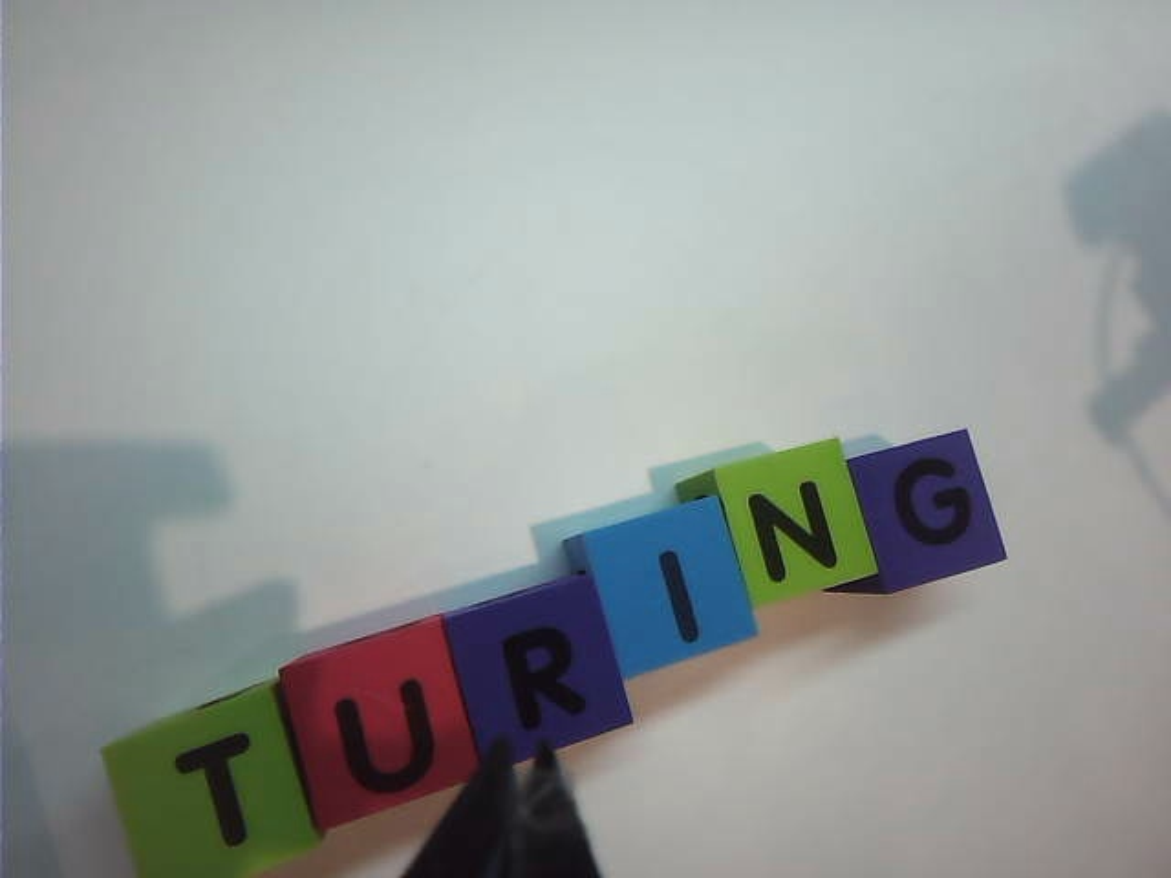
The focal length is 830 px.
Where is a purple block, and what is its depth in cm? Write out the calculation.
Pixel: (531, 650)
Edges: (514, 593), (560, 745)
Span in pixels = √((560 - 514)² + (745 - 593)²) = 159 px
Physical span ≈ 5.0 cm
Distance from the camera = focal length · physical span / span in pixels = 830 · 5.0 / 159 = 26.1 cm
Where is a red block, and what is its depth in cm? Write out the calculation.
Pixel: (376, 705)
Edges: (297, 747), (460, 698)
Span in pixels = √((460 - 297)² + (747 - 698)²) = 170 px
Physical span ≈ 5.0 cm
Distance from the camera = focal length · physical span / span in pixels = 830 · 5.0 / 170 = 24.4 cm
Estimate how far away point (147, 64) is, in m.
0.328
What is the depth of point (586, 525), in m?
0.329
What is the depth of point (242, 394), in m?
0.314
